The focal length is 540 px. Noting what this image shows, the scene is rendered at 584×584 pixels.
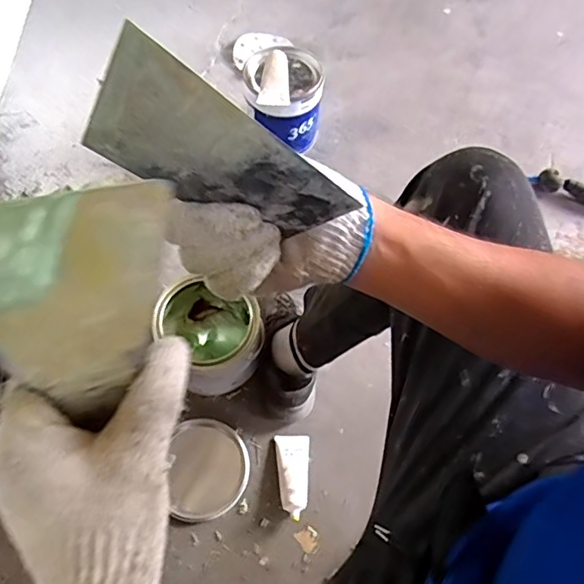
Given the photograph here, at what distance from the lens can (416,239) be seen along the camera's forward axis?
13.81 inches

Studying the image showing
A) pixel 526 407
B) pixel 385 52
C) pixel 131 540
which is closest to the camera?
pixel 131 540

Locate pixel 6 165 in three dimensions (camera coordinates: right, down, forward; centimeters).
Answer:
(-57.1, -25.4, 107.4)

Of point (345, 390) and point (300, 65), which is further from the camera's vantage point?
point (300, 65)

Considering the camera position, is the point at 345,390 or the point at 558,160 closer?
the point at 345,390

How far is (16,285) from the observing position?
0.661 feet

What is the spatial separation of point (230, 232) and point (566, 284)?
239 mm

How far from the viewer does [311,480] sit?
0.829m

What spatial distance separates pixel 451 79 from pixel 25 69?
3.239ft

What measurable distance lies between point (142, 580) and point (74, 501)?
0.046m

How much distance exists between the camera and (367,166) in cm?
113.4

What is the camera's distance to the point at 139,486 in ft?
0.776

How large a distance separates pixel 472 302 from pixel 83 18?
1.365 metres

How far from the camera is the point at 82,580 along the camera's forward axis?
223mm

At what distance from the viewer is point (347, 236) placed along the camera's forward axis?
0.324 metres

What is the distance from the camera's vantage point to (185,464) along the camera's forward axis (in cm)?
83.6

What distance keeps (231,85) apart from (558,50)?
2.751 feet

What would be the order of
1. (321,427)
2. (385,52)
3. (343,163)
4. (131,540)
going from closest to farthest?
(131,540) < (321,427) < (343,163) < (385,52)

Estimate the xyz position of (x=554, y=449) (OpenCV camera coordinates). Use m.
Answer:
(0.231, 0.138, 0.471)

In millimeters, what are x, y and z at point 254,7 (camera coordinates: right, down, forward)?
(-95, -715, 1350)

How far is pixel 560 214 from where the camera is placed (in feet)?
3.519

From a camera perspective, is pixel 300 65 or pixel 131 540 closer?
pixel 131 540

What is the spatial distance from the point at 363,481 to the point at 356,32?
104.7 centimetres
